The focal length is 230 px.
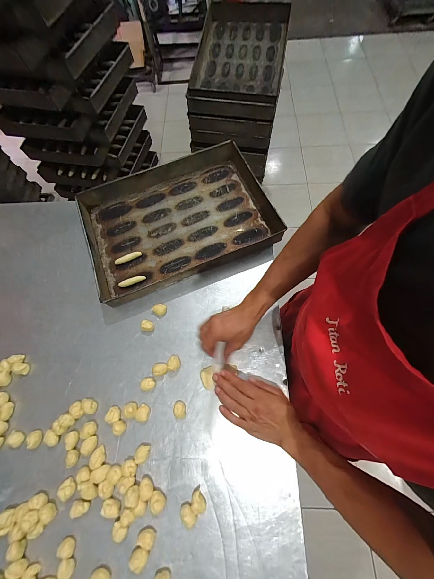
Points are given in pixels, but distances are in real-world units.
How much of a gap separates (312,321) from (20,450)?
67.7 cm

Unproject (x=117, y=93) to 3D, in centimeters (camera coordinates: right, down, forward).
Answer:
(-44.0, -87.0, 100.9)

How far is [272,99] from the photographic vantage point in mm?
865

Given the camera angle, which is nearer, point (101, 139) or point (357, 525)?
point (357, 525)

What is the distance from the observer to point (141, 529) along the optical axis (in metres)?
0.43

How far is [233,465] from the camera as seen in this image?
0.47 metres

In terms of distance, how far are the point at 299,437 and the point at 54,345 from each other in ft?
1.94

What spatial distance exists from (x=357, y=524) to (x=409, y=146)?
466mm

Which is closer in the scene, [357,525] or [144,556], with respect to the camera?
[357,525]

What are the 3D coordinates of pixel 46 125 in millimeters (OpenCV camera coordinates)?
(-633, -608, 845)

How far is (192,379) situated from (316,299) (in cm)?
34.4

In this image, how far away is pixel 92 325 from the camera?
585 millimetres

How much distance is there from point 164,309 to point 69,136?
31.11 inches

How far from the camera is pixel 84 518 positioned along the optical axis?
18.02 inches

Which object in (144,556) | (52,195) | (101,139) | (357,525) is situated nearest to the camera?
(357,525)

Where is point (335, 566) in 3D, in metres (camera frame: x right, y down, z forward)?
(0.540, 1.263, 1.039)

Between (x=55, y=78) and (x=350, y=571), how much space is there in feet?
7.50

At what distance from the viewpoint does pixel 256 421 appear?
44.3cm

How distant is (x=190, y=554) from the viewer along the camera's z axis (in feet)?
1.40

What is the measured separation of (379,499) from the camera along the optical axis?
0.31 m

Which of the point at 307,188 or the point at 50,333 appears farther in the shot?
the point at 307,188

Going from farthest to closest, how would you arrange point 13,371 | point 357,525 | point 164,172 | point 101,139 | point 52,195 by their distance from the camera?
point 52,195 → point 101,139 → point 164,172 → point 13,371 → point 357,525

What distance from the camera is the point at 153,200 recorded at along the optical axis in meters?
0.71
